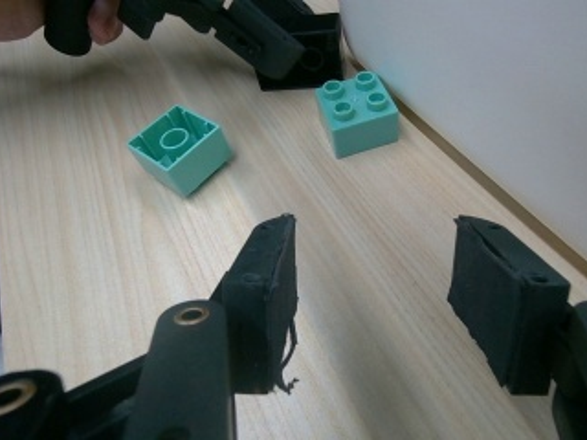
(1) How much jaw opening does the teal brick located at (358, 114) require?
Solution: The teal brick located at (358, 114) is approximately 33 mm in width.
(2) i need the depth for the teal brick located at (358, 114)
Solution: The teal brick located at (358, 114) appears at a camera distance of 180 mm.
